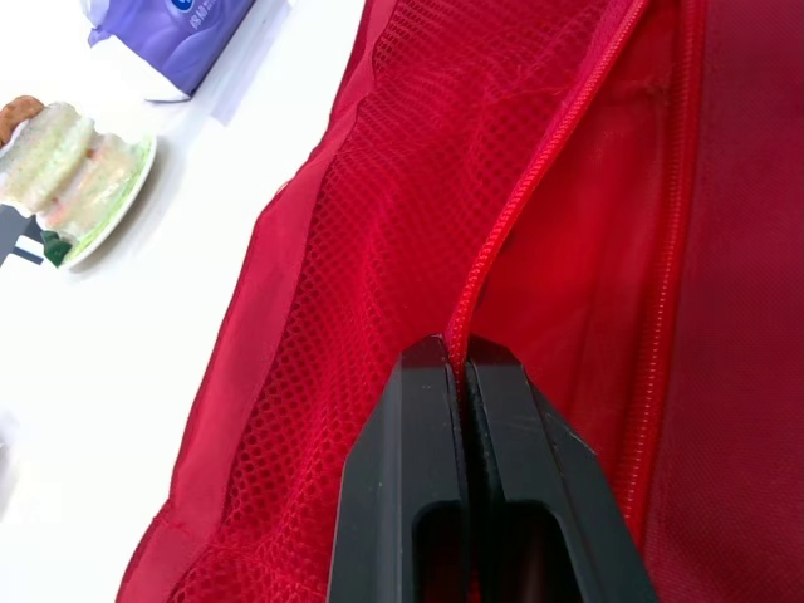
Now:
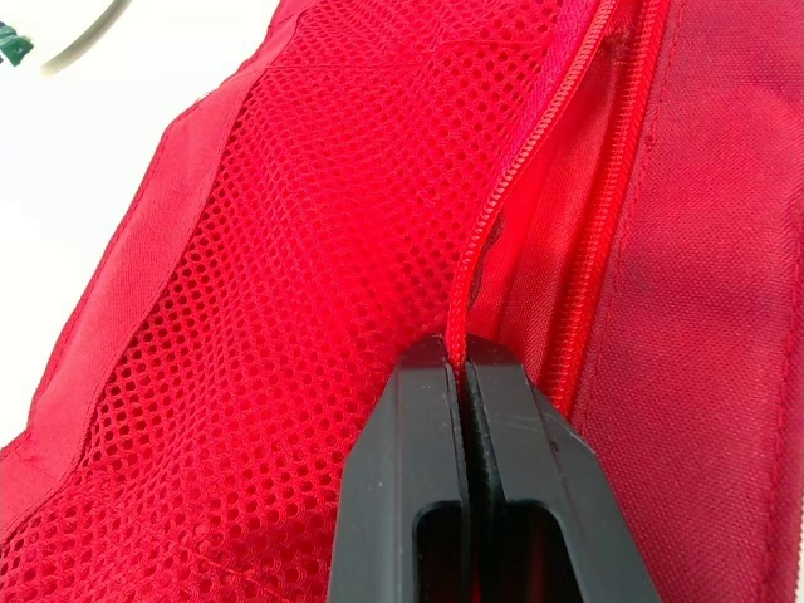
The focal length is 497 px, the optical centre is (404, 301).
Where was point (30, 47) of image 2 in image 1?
[69, 246]
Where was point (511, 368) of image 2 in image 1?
on the gripper
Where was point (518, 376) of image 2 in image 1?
on the gripper
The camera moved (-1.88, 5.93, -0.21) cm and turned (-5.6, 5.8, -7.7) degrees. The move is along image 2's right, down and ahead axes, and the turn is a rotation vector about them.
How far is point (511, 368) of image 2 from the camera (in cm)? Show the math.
In image 1: it moves with the camera, so can't triangulate
Depth by eye ≈ 7.5 cm
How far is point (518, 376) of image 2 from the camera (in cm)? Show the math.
In image 1: it moves with the camera, so can't triangulate
Depth by eye ≈ 7.3 cm
